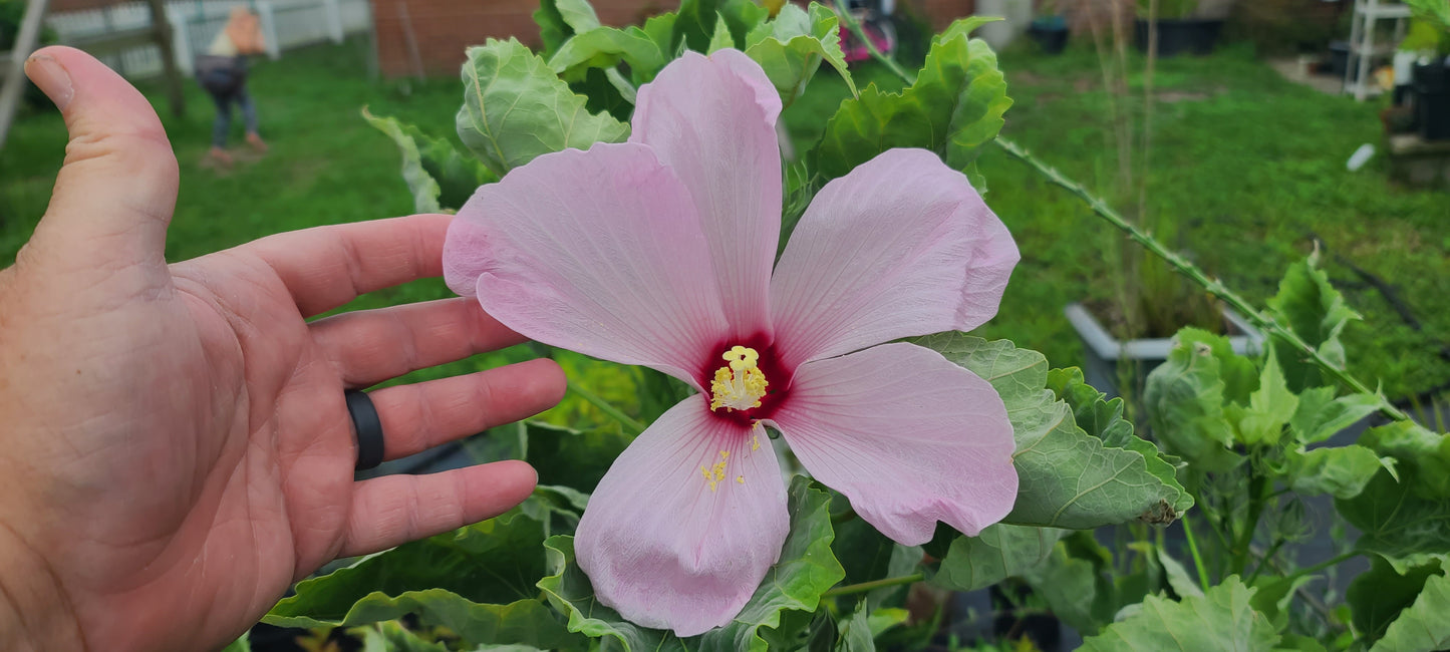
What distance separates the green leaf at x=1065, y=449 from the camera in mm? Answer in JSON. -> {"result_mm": 432}
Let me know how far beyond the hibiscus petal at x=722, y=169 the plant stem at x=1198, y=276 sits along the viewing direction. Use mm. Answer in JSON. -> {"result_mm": 88}
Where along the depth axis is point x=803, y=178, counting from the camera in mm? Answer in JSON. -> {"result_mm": 494}
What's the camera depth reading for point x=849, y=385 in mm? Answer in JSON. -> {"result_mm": 459}
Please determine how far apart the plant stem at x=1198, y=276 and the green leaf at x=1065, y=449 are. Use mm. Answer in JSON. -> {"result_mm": 145}
